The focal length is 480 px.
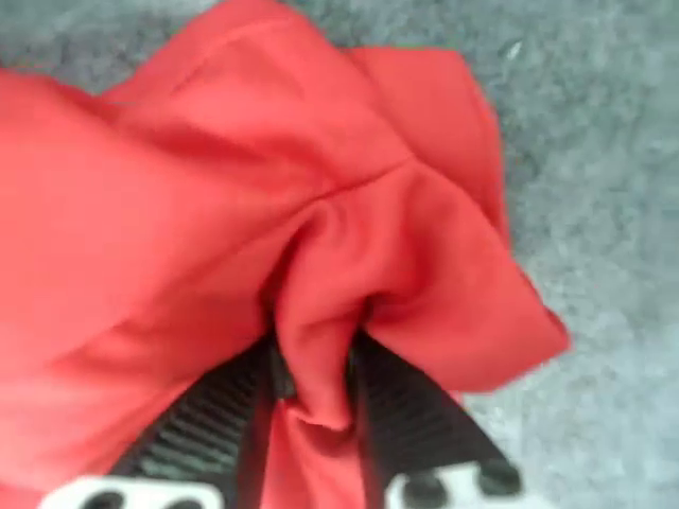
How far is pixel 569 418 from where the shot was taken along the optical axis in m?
0.157

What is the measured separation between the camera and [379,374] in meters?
0.107

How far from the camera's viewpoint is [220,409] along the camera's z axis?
0.096 m

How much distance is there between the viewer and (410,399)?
0.098m

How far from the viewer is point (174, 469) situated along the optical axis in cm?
8.1

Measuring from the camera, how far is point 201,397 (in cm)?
9.9

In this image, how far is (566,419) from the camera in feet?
0.515

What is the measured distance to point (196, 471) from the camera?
0.081 metres

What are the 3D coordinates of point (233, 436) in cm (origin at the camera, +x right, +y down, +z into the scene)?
(-1.7, 3.4, 8.9)

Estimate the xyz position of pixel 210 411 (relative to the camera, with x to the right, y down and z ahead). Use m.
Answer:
(-0.023, 0.032, 0.095)

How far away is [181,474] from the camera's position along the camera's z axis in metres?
0.080
